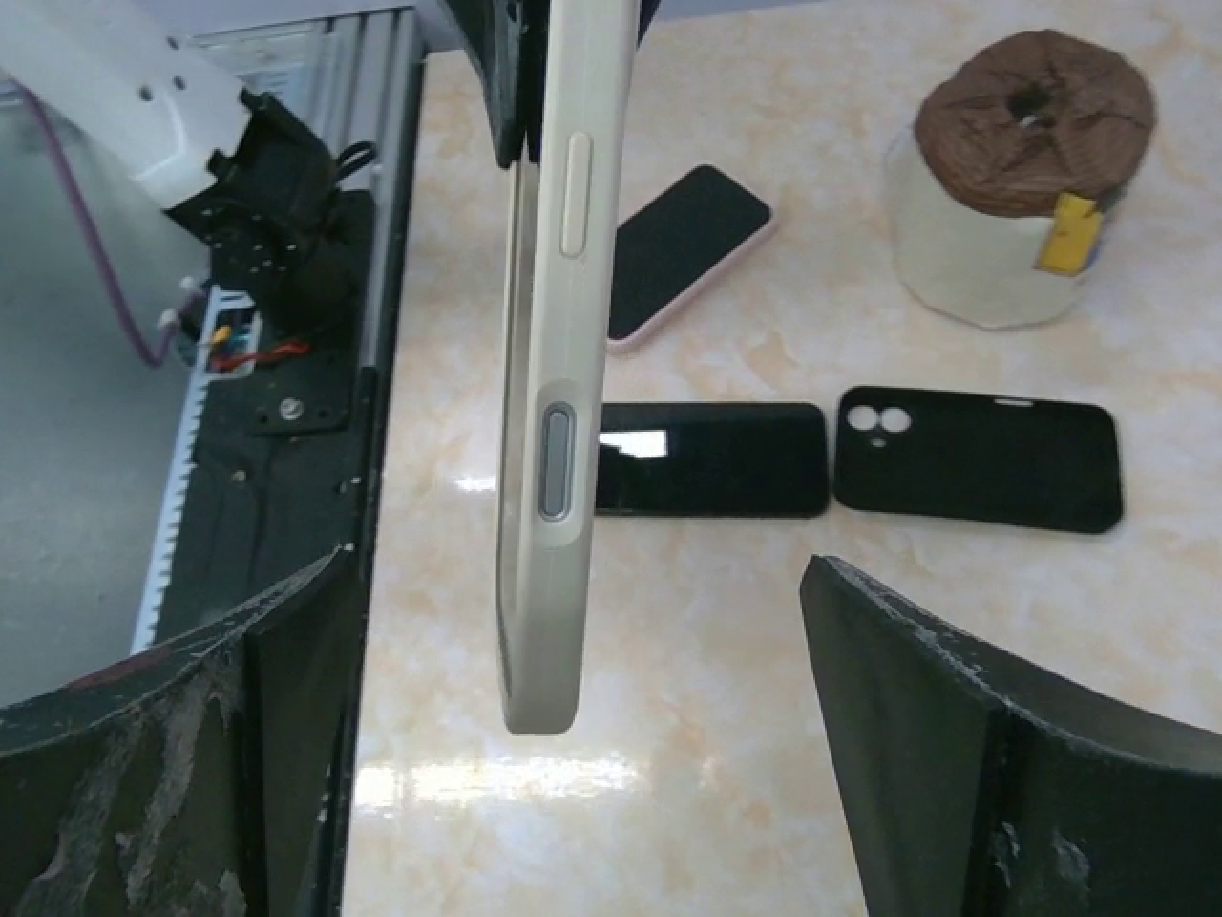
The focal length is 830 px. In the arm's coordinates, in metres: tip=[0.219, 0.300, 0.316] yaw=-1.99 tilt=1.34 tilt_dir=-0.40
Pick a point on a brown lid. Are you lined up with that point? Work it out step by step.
Brown lid: pixel (1033, 128)
Spot straight below the gripper: (581, 578)
Offset right in the image ≈ 0.210 m
Offset up in the image ≈ 0.293 m
Image right, in the arm's axes = (cos(yaw), sin(yaw)) = (cos(-1.99), sin(-1.99)) = (-0.407, -0.913)
Image up, in the arm's axes = (-sin(yaw), cos(yaw)) = (0.913, -0.407)
Move = offset right × image right + offset up × image up = 0.210 × (-0.407, -0.913) + 0.293 × (0.913, -0.407) = (0.182, -0.311) m
Goal = tip + move = (0.219, 0.300) + (0.182, -0.311) = (0.401, -0.011) m
Length of the move = √(0.182² + (-0.311)²) = 0.360 m
Lined up (within 0.02 m)? 0.360 ≥ 0.02, so no
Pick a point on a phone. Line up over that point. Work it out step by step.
Phone: pixel (701, 224)
Spot straight below the gripper: (581, 578)
Offset right in the image ≈ 0.045 m
Offset up in the image ≈ 0.343 m
Image right, in the arm's axes = (cos(yaw), sin(yaw)) = (cos(-1.99), sin(-1.99)) = (-0.407, -0.913)
Image up, in the arm's axes = (-sin(yaw), cos(yaw)) = (0.913, -0.407)
Move = offset right × image right + offset up × image up = 0.045 × (-0.407, -0.913) + 0.343 × (0.913, -0.407) = (0.295, -0.181) m
Goal = tip + move = (0.219, 0.300) + (0.295, -0.181) = (0.514, 0.119) m
Length of the move = √(0.295² + (-0.181)²) = 0.346 m
Lined up already (within 0.02 m)? 0.346 ≥ 0.02, so no
